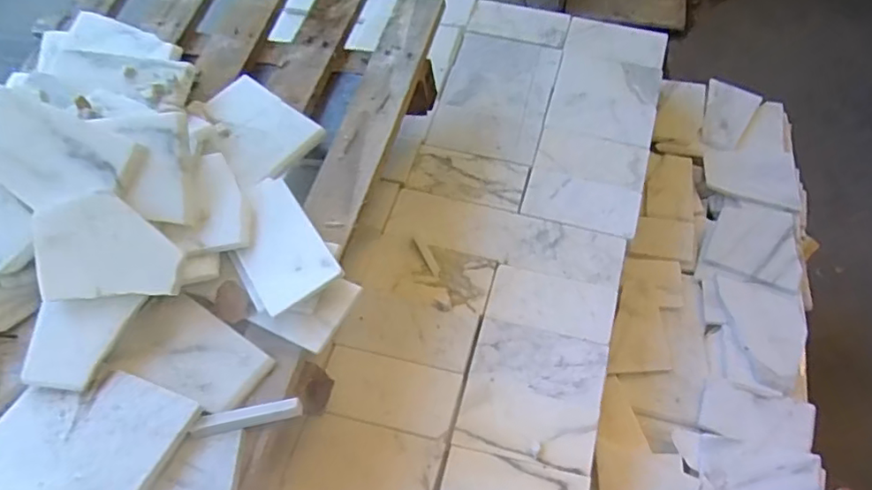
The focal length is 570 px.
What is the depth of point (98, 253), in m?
0.461
